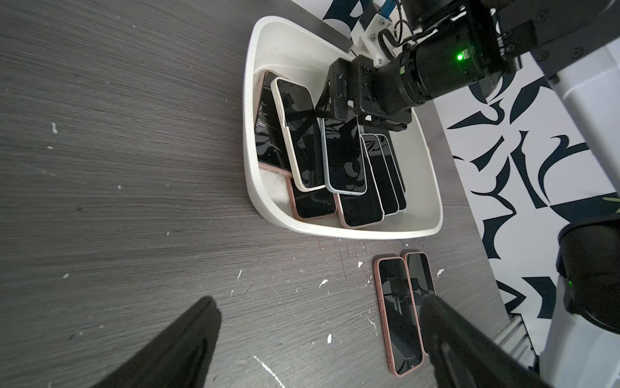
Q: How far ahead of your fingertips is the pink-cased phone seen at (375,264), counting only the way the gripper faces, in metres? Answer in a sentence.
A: The axial distance from the jaws to the pink-cased phone seen at (375,264) is 0.196 metres.
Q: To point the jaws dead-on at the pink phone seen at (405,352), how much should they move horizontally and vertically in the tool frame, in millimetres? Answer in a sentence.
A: Aligning the claw with the pink phone seen at (405,352) in the gripper's own frame takes 135 millimetres to the right and 265 millimetres down.
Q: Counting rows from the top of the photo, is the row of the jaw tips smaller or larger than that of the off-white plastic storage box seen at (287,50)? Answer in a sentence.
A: The row number is larger for the jaw tips.
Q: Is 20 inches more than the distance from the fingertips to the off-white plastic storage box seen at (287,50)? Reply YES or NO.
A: YES
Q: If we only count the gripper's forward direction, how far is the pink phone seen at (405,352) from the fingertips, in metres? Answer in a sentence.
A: Projected onto the approach axis, the distance from the fingertips to the pink phone seen at (405,352) comes to 0.122 metres.
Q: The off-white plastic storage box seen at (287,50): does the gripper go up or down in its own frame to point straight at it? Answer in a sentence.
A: In the end effector's frame, pointing straight at the off-white plastic storage box seen at (287,50) requires the gripper to move up.
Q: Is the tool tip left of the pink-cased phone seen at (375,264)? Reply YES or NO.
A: YES
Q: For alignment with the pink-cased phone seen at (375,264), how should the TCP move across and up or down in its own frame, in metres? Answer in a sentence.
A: Aligning the claw with the pink-cased phone seen at (375,264) in the tool frame takes 0.097 metres to the right and 0.173 metres down.
